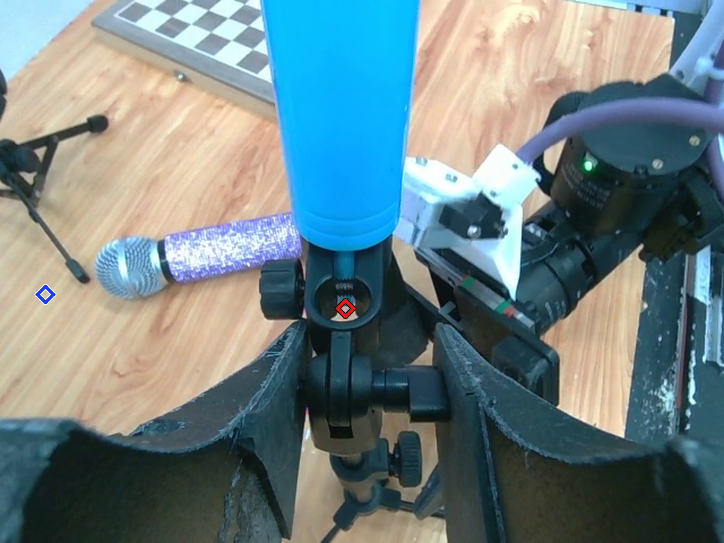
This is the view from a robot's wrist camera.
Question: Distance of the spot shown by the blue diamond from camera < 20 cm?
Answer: no

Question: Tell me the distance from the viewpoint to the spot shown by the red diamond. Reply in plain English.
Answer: Roughly 14.2 cm.

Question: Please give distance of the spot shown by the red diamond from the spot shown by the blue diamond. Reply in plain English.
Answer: I get 38.7 cm.

